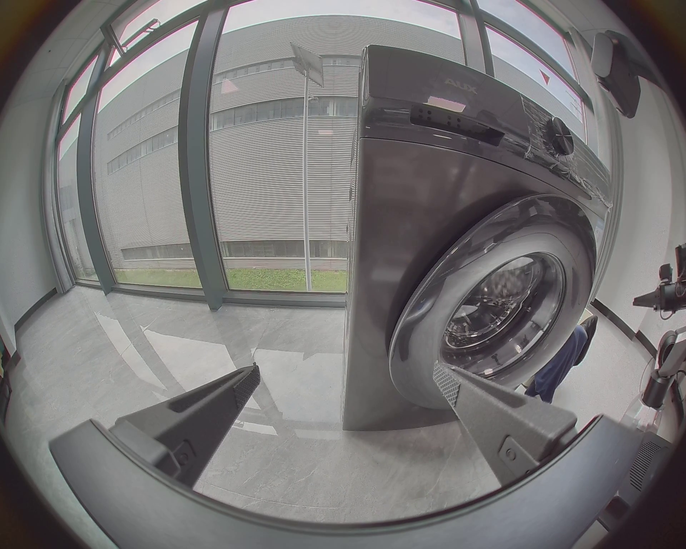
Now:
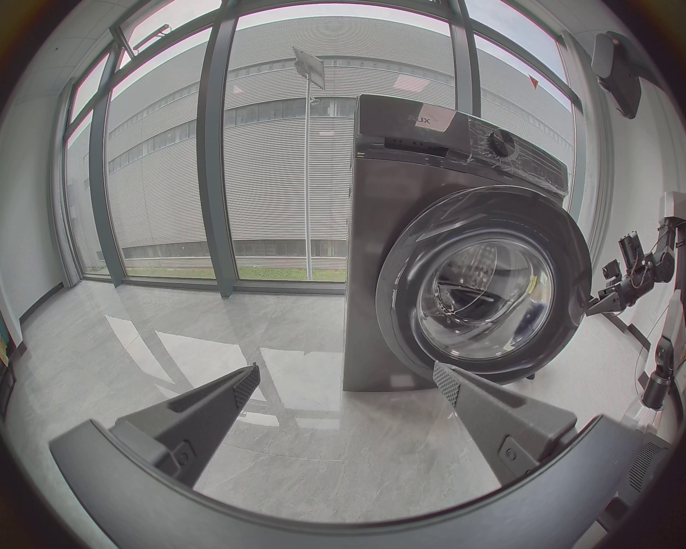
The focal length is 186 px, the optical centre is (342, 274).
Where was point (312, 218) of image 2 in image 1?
[310, 222]
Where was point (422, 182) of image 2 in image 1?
[466, 182]
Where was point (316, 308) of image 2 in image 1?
[312, 324]
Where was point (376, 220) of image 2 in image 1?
[394, 241]
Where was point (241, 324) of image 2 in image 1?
[229, 343]
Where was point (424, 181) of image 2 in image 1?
[470, 181]
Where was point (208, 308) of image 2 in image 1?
[196, 321]
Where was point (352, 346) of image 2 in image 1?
[354, 394]
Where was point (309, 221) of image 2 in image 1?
[304, 226]
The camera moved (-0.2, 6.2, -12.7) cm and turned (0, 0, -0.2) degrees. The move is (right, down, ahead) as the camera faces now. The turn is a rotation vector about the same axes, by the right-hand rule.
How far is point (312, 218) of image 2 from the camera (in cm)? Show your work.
Same point in image 1: (310, 222)
Lens distortion: small
Corrected for the turn = (310, 222) rotated by (0, 0, 0.2) degrees = (310, 222)
Disparity in y = 222 - 218 = 4 px, too small to triangulate
Depth by eye: about 107.6 cm
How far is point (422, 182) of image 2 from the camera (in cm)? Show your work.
Same point in image 1: (466, 182)
Lens distortion: too large to triangulate
Depth by eye: about 30.4 cm
